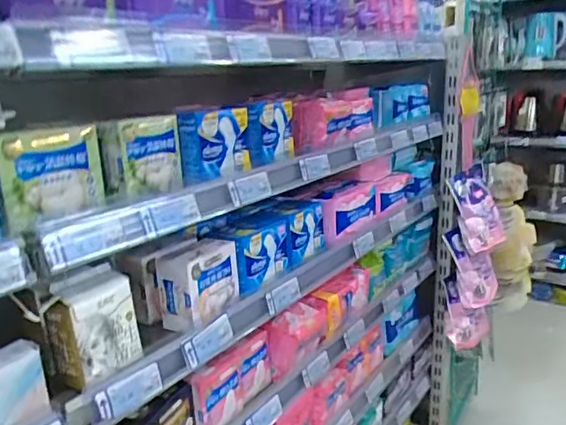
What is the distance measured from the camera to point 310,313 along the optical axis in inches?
39.91

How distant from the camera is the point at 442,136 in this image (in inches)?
57.12

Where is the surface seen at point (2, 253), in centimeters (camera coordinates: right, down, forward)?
(-26.3, 3.8, 46.9)

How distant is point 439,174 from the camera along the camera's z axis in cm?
147.8

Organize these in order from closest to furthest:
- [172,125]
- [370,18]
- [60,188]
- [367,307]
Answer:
[60,188] < [172,125] < [370,18] < [367,307]

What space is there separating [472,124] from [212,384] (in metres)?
1.099

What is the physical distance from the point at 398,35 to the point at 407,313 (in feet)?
2.514

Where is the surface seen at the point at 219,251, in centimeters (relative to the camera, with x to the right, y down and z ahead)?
(-9.6, 5.8, 77.7)

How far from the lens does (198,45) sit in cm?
64.7

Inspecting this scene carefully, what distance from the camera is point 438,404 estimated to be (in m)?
1.825

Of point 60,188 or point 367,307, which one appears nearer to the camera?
point 60,188

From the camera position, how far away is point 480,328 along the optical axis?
163.6 cm

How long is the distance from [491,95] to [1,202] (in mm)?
1504

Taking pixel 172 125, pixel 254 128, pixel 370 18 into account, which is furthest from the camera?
pixel 370 18

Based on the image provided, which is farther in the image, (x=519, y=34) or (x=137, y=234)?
(x=519, y=34)

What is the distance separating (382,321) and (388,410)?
0.979ft

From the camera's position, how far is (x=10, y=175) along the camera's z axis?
51.3 centimetres

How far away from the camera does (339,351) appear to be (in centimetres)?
113.9

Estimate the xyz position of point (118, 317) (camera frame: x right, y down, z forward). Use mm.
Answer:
(-204, 131, 630)

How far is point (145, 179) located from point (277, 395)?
49.3cm

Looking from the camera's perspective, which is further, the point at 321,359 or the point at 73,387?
the point at 321,359

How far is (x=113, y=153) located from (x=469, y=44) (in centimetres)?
120.9

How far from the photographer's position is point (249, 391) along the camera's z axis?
2.992ft
